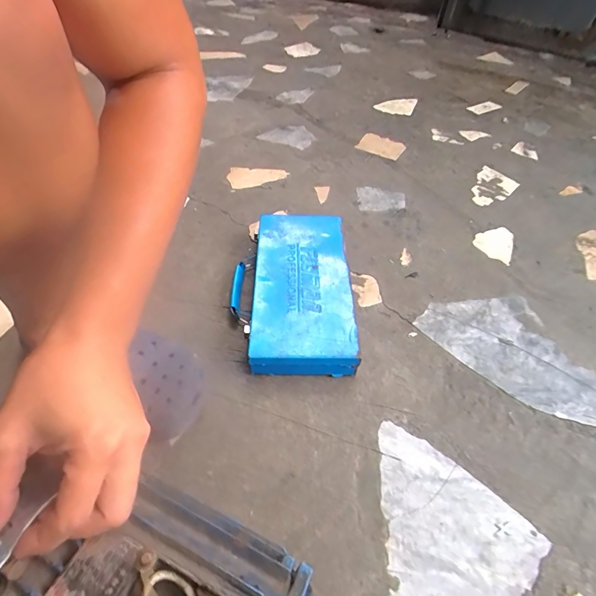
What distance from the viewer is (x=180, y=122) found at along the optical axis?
11.55 inches

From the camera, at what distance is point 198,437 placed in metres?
0.46

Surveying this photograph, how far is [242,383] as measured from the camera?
510mm

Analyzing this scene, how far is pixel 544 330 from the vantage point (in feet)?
1.92

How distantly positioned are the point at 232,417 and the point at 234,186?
1.738 ft

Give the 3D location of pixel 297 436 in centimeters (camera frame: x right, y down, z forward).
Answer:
(0.0, 17.4, 46.2)

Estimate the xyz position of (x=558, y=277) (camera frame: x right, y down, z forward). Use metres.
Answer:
(0.473, -0.038, 0.667)

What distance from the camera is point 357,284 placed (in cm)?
63.2

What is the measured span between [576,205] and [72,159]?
100.1 centimetres

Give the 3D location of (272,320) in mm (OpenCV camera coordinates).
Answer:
(-36, 31, 516)

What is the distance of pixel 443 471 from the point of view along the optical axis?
44.4cm

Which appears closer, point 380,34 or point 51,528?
point 51,528

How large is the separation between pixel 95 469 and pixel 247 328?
306mm

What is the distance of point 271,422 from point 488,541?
27.4 centimetres

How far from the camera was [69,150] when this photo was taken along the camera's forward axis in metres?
0.23

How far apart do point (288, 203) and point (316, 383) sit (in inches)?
16.38

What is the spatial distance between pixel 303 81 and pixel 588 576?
1427 millimetres

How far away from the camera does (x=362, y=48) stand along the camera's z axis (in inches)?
61.90

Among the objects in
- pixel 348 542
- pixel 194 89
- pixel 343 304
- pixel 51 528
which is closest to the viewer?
pixel 51 528

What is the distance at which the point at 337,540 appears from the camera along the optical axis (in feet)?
1.28

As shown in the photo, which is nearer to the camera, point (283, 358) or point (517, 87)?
point (283, 358)

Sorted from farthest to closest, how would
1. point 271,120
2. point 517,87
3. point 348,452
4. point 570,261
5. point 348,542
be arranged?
point 517,87 → point 271,120 → point 570,261 → point 348,452 → point 348,542

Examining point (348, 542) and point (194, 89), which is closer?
point (194, 89)
